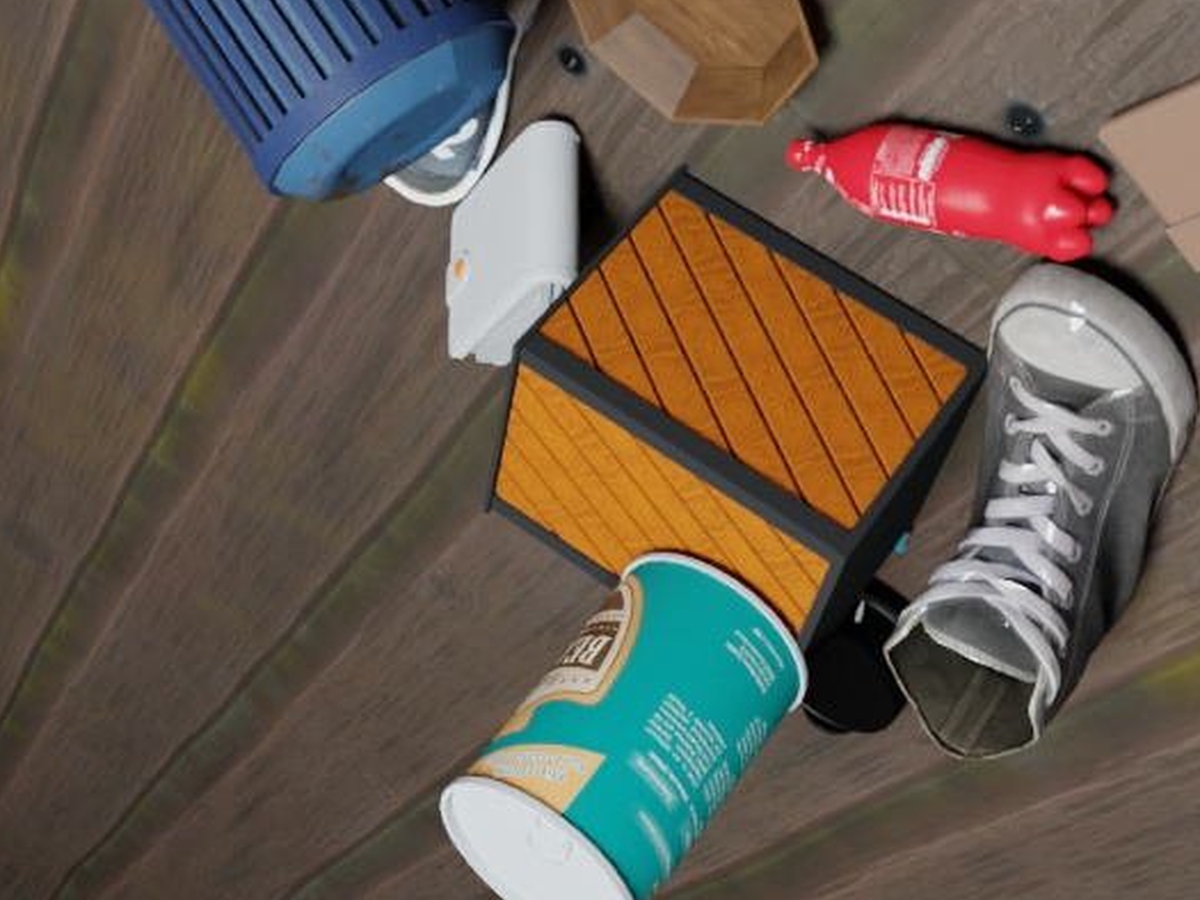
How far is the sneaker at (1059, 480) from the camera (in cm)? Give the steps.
Opposite edges: (1119, 286), (969, 757)
Real size parallel to the image plane ≈ 21.6 cm
Size in pixels = sqrt((1119 - 969)^2 + (757 - 286)^2) = 494 px
Focal length ≈ 2100 px
Distance from the camera = focal length * real size / size in pixels = 2100 * 21.6 / 494 = 91.8 cm
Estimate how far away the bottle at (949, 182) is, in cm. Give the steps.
Opposite edges: (787, 145), (1112, 219)
Real size parallel to the image plane ≈ 13.9 cm
Size in pixels = sqrt((1112 - 787)^2 + (219 - 145)^2) = 333 px
Distance from the camera = focal length * real size / size in pixels = 2100 * 13.9 / 333 = 87.7 cm
